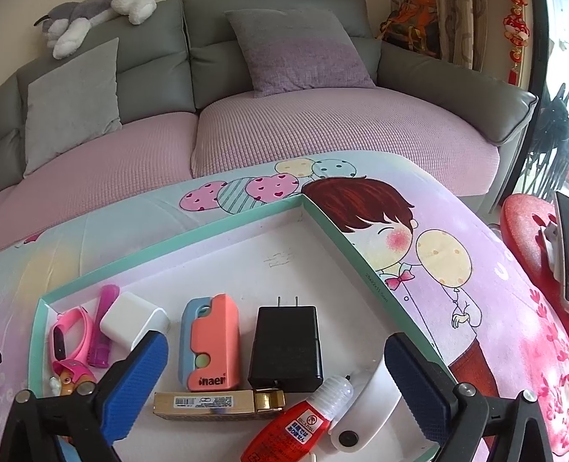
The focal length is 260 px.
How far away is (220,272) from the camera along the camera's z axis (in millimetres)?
217

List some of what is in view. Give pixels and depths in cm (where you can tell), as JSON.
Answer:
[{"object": "pink band", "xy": [72, 337]}, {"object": "tray", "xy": [201, 235], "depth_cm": 22.3}, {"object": "gold box", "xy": [206, 405], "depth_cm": 11.9}, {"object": "black charger", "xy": [286, 346], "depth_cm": 13.9}]

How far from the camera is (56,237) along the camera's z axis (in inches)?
10.95

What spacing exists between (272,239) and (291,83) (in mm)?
624

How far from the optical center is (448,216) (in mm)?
250

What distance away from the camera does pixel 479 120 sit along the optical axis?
545 millimetres

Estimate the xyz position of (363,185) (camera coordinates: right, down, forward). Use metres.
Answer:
(0.093, -0.054, 0.297)

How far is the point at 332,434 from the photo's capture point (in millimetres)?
96

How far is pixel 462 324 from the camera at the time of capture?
160 millimetres

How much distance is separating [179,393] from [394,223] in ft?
0.77

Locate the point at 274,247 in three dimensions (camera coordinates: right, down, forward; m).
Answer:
(-0.009, 0.015, 0.235)

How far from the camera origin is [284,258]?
225mm

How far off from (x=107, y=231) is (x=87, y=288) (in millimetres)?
108

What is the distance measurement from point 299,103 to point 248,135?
0.21 meters

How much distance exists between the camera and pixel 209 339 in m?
0.15

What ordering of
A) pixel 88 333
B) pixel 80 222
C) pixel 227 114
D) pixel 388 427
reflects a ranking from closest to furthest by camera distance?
pixel 388 427
pixel 88 333
pixel 80 222
pixel 227 114

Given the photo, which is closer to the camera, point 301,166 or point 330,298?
point 330,298

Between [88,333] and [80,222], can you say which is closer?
[88,333]
